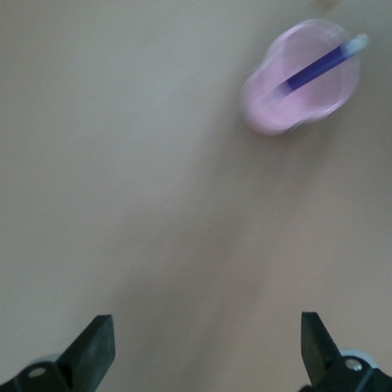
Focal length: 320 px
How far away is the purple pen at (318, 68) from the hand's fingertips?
The fingertips are 22.9 cm from the purple pen at (318, 68).
